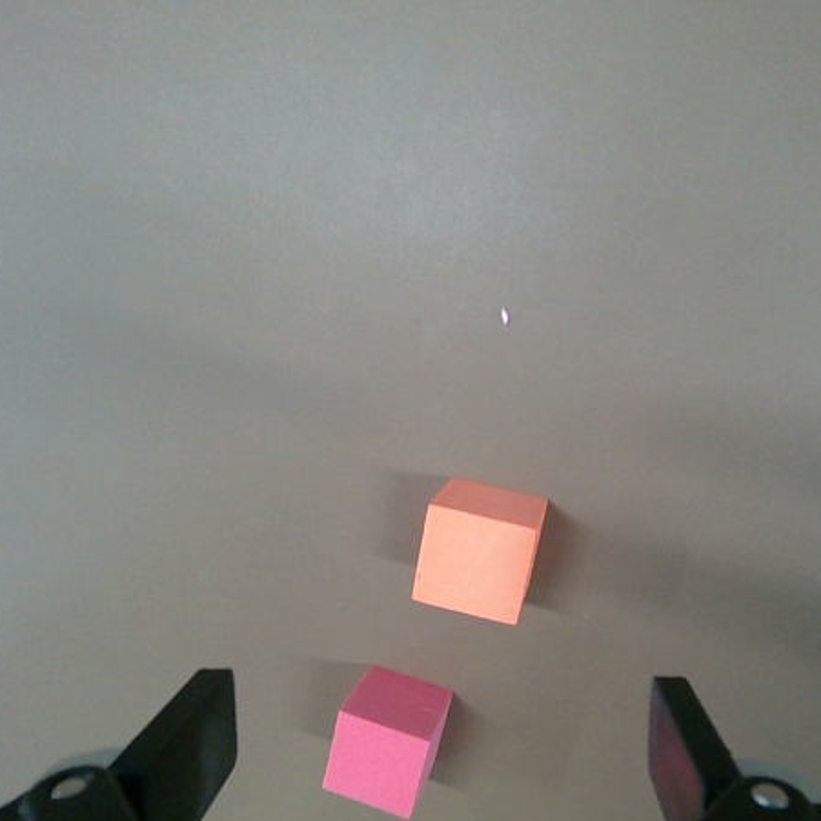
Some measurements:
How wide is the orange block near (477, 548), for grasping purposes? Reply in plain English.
My estimate is 6 centimetres.

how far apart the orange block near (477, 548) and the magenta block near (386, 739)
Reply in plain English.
Approximately 14 centimetres.

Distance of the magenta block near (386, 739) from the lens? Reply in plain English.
It's roughly 43 centimetres from the lens.

